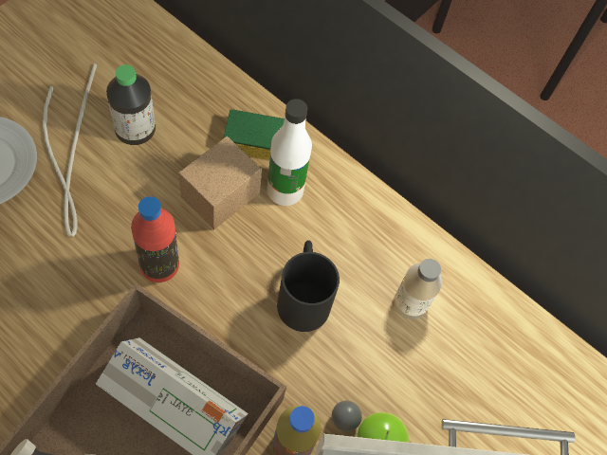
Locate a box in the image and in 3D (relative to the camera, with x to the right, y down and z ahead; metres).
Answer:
(220, 182), at (-0.126, -0.068, 1.232)

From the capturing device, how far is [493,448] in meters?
1.170

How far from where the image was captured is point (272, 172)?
49.06 inches

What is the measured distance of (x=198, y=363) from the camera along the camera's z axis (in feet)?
3.881

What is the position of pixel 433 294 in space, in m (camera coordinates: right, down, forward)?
(0.184, 0.095, 1.165)

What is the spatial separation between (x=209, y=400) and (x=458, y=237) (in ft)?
1.692

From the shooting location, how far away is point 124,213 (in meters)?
1.283

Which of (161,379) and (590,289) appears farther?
(590,289)

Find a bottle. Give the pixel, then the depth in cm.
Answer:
[155, 241], 111.3 cm

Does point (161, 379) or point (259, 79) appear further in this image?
point (259, 79)

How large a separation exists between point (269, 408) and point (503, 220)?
1.475 feet

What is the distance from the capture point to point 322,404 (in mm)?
1176

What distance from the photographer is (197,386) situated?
110.7cm

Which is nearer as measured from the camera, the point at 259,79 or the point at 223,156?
the point at 223,156

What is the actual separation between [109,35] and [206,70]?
188 millimetres

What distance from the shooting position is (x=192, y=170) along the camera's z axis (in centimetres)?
123.8

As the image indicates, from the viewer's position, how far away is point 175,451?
44.27 inches

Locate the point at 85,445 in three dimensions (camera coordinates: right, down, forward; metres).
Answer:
(-0.301, 0.301, 1.117)

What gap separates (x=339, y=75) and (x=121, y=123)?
352 mm
